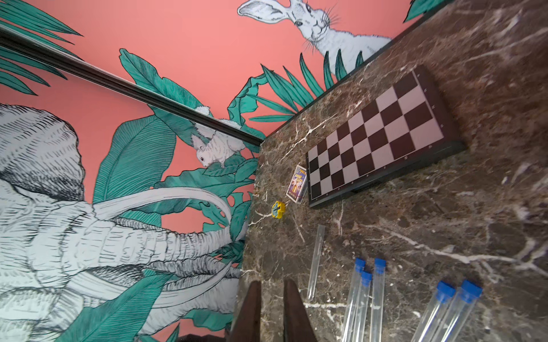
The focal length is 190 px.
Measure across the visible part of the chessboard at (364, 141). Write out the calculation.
Actual size ≈ 27.2 cm
Edge pixels: (307, 167), (444, 106)
Apparent size = √((444 − 307)² + (167 − 106)²) = 150 px
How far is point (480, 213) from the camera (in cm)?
22.5
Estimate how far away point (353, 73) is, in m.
0.469
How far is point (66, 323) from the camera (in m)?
0.527
